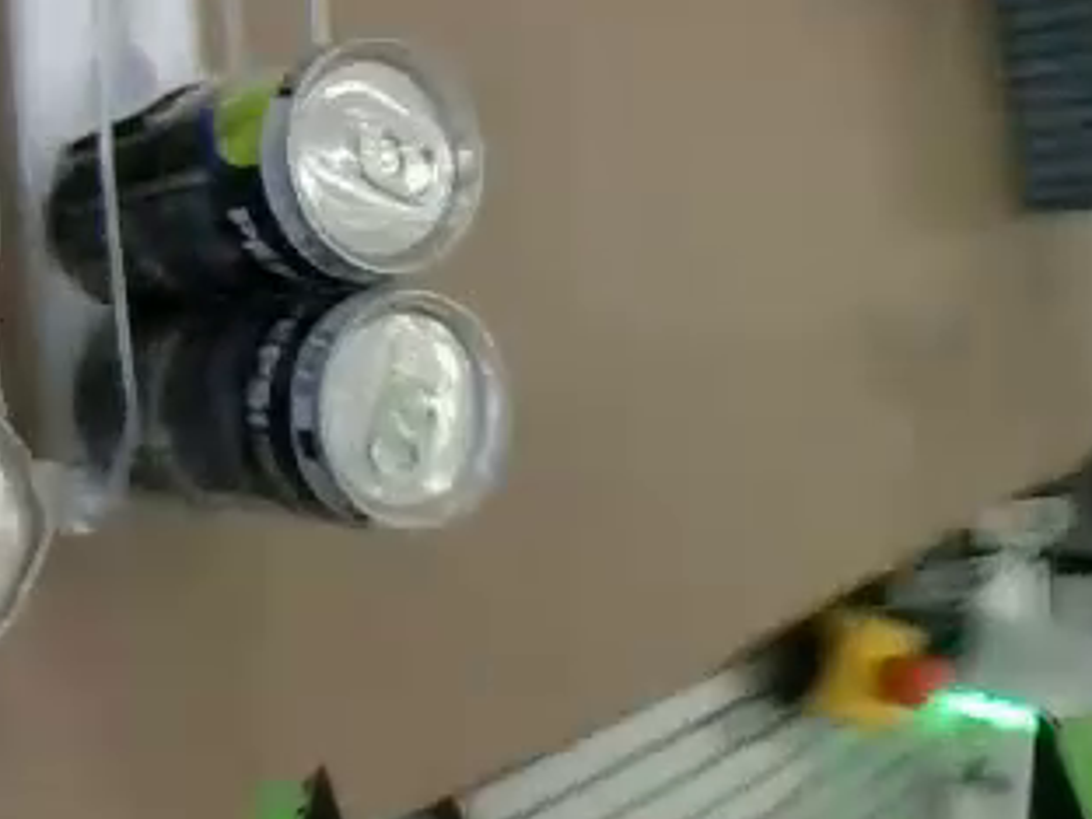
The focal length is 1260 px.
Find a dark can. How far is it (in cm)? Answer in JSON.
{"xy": [358, 411], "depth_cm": 27.3}
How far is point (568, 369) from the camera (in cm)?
52.7
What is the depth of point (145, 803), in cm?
38.1
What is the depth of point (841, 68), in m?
0.686
